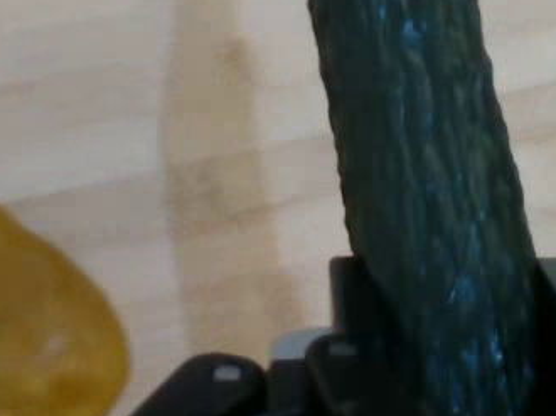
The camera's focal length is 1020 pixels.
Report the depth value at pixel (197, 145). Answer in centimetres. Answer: About 39.6 cm.
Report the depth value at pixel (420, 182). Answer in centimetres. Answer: About 16.1 cm.
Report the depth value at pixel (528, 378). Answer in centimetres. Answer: About 16.1 cm.
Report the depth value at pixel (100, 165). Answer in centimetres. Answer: About 39.1 cm.
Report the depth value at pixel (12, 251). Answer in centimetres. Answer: About 32.8 cm.
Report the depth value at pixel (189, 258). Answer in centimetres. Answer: About 38.0 cm.
